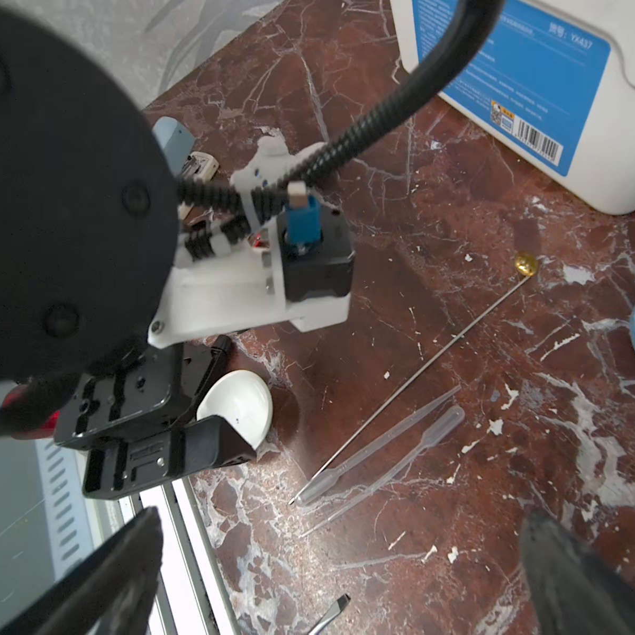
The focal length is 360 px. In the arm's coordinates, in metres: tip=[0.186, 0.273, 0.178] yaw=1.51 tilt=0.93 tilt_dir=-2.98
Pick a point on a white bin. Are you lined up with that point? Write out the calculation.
White bin: pixel (612, 89)
Going straight down, the gripper lands at: (403, 506)
Offset right in the image ~ 0.148 m
Offset up in the image ~ 0.203 m
Image right, in the arm's axes = (cos(yaw), sin(yaw)) = (cos(1.51), sin(1.51)) = (0.061, 0.998)
Image up, in the arm's axes = (-sin(yaw), cos(yaw)) = (-0.998, 0.061)
Move = offset right * image right + offset up * image up = 0.148 * (0.061, 0.998) + 0.203 * (-0.998, 0.061) = (-0.194, 0.160) m
Goal = tip + move = (0.186, 0.273) + (-0.194, 0.160) = (-0.008, 0.433) m
Length of the move = sqrt((-0.194)**2 + 0.160**2) = 0.251 m
Lined up (within 0.02 m)? 0.251 >= 0.02, so no
